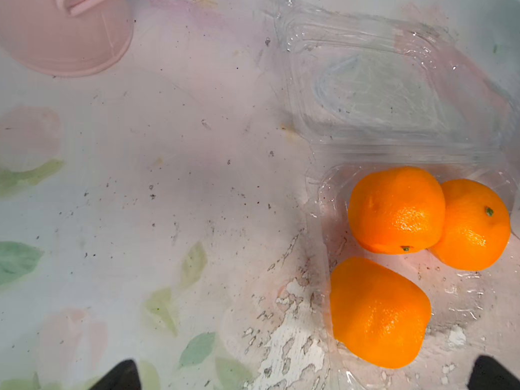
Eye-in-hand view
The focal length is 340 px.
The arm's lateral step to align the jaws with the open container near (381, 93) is 8 centimeters right.
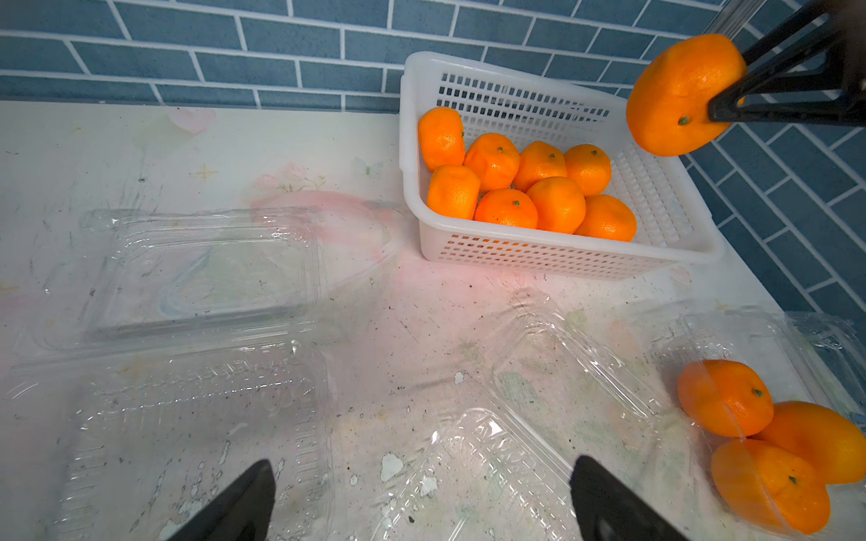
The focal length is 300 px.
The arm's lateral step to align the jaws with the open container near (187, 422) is 19 centimeters left.
